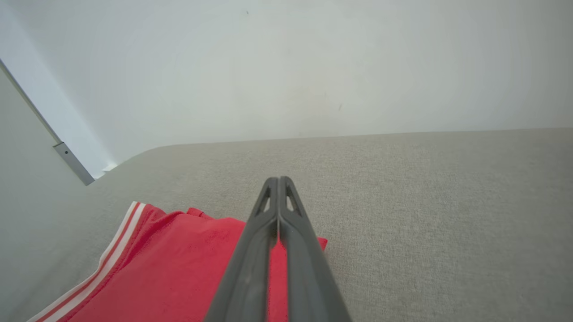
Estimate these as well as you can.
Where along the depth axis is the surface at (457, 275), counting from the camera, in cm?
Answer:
about 15.4 centimeters
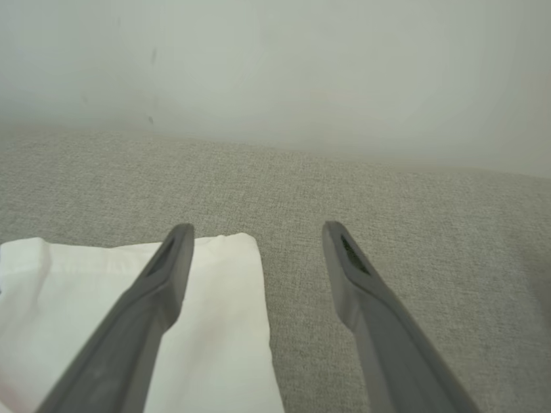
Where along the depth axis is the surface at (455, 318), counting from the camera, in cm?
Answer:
about 18.8 centimeters
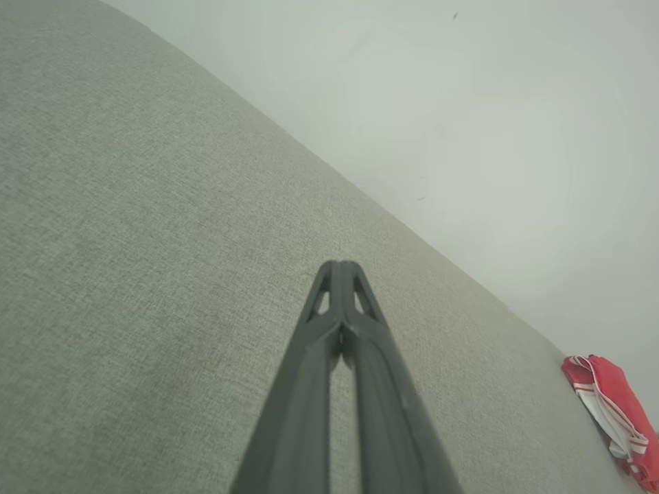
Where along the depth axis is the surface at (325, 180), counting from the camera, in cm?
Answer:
about 39.3 centimeters
